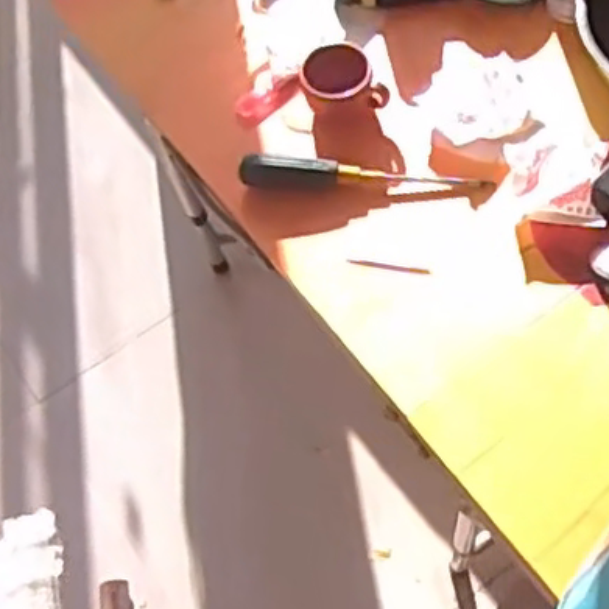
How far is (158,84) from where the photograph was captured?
0.978 m

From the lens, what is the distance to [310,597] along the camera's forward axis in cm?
123.2

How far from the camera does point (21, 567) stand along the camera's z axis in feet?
3.222

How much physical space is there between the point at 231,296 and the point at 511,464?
2.500 feet

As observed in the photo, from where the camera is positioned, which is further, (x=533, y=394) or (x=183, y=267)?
(x=183, y=267)

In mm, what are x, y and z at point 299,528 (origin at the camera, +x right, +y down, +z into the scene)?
(-6, 301, 1276)

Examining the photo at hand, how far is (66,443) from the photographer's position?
1.361 meters

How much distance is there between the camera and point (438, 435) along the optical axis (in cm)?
74.7

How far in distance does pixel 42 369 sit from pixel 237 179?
25.34 inches

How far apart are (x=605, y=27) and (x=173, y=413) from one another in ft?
2.593

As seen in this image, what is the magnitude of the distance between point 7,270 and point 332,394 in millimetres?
530

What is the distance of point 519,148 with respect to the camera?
84.2 cm

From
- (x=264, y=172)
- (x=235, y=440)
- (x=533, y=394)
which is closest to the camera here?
(x=533, y=394)

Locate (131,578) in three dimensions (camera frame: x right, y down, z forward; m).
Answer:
(-0.224, 0.357, 1.255)

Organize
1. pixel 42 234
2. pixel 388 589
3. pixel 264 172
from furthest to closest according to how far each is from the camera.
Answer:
pixel 42 234 → pixel 388 589 → pixel 264 172

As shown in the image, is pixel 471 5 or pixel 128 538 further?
pixel 128 538

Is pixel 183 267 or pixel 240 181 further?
pixel 183 267

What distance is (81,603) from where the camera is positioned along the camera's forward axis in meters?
1.227

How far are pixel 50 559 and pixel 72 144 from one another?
778mm

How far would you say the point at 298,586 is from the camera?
1243 mm

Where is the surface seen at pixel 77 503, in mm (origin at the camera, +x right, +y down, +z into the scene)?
(-304, 269, 1309)

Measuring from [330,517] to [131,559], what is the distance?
10.46 inches

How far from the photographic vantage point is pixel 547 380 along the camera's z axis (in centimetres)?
76.8
